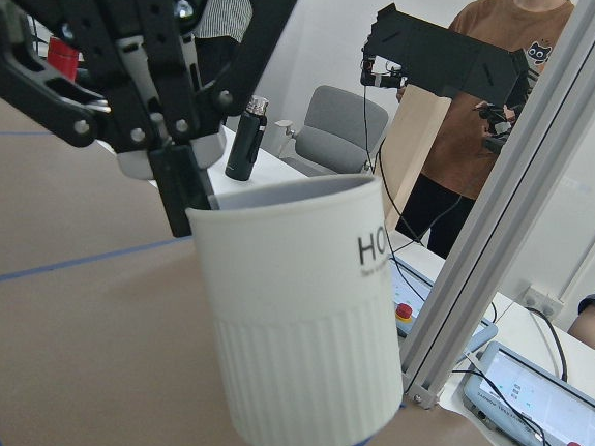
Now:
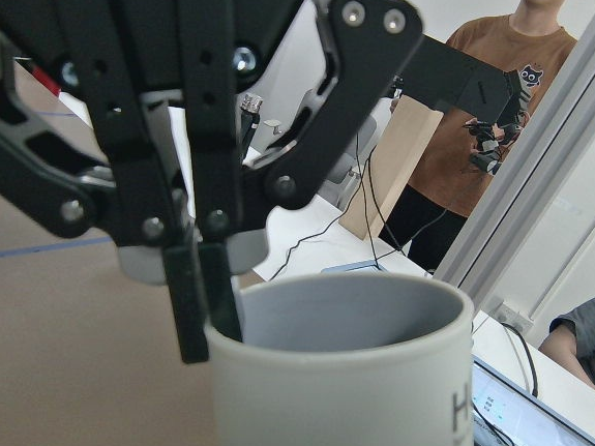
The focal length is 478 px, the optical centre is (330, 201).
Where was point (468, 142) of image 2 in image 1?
[479, 126]
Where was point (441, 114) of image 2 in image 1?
[449, 100]
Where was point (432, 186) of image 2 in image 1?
[446, 174]
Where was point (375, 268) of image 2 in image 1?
[391, 260]
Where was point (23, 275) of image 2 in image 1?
[35, 293]
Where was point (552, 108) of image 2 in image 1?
[551, 82]
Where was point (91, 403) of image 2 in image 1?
[106, 414]
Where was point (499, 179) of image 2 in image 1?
[503, 160]
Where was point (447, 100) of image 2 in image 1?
[454, 86]
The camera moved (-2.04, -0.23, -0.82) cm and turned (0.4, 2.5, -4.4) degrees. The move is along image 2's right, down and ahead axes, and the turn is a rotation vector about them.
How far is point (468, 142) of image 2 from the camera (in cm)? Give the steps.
Match in image 1: (479, 126)
Lens distortion: small
Corrected for the turn = (479, 126) rotated by (-0.4, -2.5, 4.4) degrees = (461, 141)
Parallax in x = 461 - 468 = -7 px, too small to triangulate
Estimated depth ≈ 154.0 cm
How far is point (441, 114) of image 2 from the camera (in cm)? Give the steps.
Match in image 1: (449, 100)
Lens distortion: small
Corrected for the turn = (449, 100) rotated by (-0.4, -2.5, 4.4) degrees = (434, 113)
Parallax in x = 434 - 441 = -7 px, too small to triangulate
Estimated depth ≈ 125.6 cm
